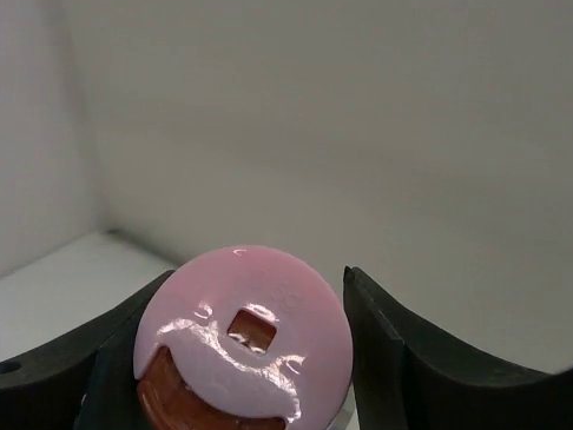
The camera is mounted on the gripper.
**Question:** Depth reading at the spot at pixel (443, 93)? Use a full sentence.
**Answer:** The spot at pixel (443, 93) has a depth from the camera of 44.6 centimetres.

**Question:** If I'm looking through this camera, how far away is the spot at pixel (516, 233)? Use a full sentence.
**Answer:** Seen from the camera, the spot at pixel (516, 233) lies at a depth of 46.3 centimetres.

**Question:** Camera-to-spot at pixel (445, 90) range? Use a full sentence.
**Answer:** The scene depth at the spot at pixel (445, 90) is 44.3 centimetres.

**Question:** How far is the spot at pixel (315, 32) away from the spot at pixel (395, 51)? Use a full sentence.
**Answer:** A straight line from the spot at pixel (315, 32) to the spot at pixel (395, 51) would be 9.2 centimetres long.

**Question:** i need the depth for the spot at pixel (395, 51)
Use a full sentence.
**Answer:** The distance between the lens and the spot at pixel (395, 51) is 45.3 centimetres.

